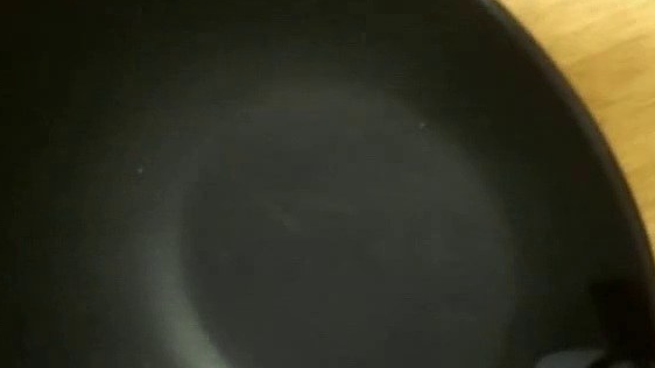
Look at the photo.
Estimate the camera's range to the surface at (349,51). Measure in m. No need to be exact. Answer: 0.20
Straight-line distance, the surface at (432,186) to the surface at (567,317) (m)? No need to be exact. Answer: 0.05
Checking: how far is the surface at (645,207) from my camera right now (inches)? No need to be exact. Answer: 9
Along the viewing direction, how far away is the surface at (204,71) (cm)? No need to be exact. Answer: 21
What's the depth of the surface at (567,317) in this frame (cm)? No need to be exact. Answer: 19
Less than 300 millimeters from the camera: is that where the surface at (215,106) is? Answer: yes
